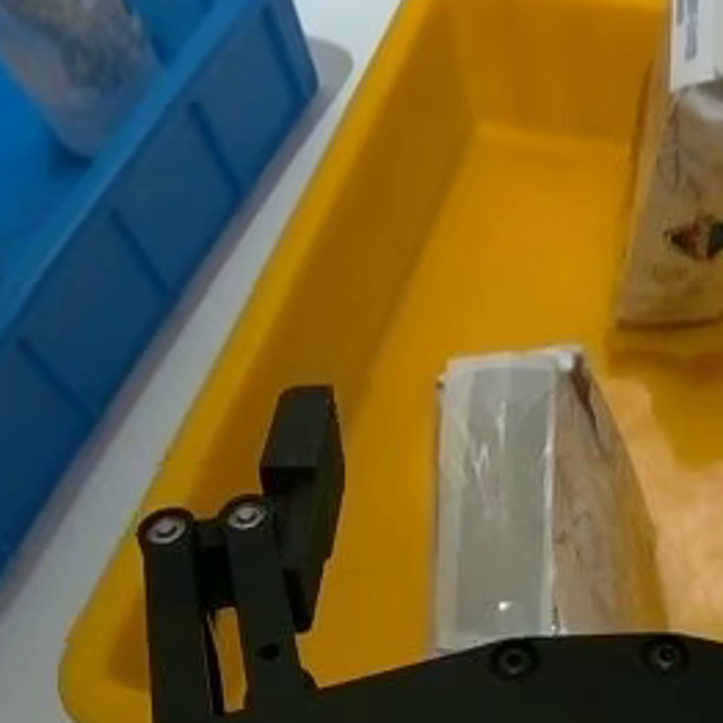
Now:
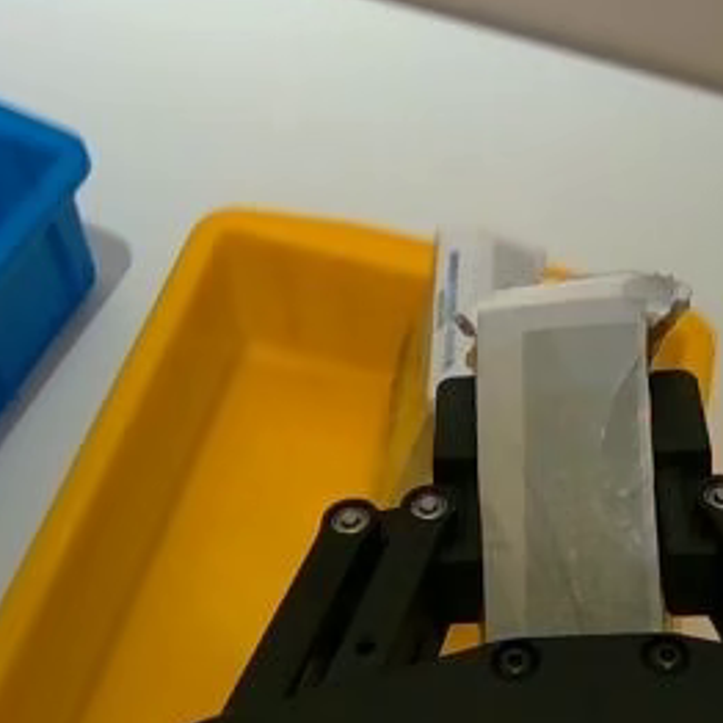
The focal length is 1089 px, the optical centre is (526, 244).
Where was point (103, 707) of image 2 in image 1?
[350, 482]
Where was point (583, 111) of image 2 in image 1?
out of view
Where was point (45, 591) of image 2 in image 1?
[276, 333]
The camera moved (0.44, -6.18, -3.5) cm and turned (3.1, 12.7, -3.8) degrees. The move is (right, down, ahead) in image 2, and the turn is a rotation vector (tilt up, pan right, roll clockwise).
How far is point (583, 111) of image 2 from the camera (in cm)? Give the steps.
Match in image 1: out of view, so can't triangulate
Estimated depth ≈ 51.9 cm
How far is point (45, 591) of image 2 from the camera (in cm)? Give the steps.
Match in image 1: (276, 333)
Lens distortion: small
With the camera's turn undone = (276, 333) rotated by (-3.1, -12.7, 3.8) degrees = (-7, 376)
Parallax in y = 376 - 591 = -215 px
Pixels from centre = 376 - 244 = 132 px
Depth = (focal length * move down - pixels from centre * move ahead) / parallax = (1089 * (-6.18) - 132 * (-3.5)) / (-215) = (-6730.02 - (-462)) / (-215) = -6268.02 / (-215) = 29.2 cm
